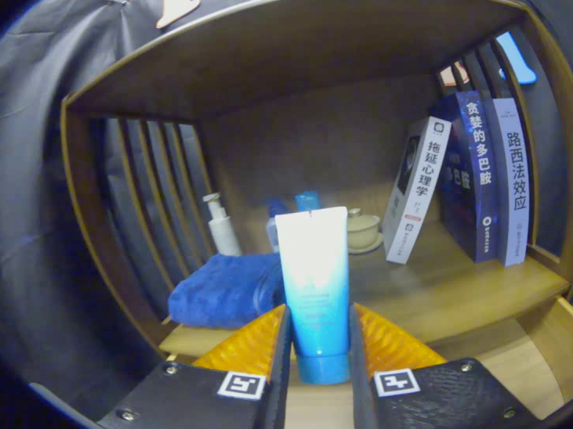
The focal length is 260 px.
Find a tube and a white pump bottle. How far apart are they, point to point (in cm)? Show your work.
Tube: at (315, 286), depth: about 12.0 cm
White pump bottle: at (222, 228), depth: about 43.8 cm
Offset across the image: about 17.6 cm
Depth offset = 43.8 - 12.0 = 31.8 cm
Total distance = sqrt(offset across the image^2 + depth offset^2) = sqrt(17.6^2 + 31.8^2) = 36.3 cm
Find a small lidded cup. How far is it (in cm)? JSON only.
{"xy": [362, 229], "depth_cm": 42.6}
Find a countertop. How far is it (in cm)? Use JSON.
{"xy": [441, 293], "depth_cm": 28.0}
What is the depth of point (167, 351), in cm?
23.3
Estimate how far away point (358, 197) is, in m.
0.53
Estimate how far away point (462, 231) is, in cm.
37.3
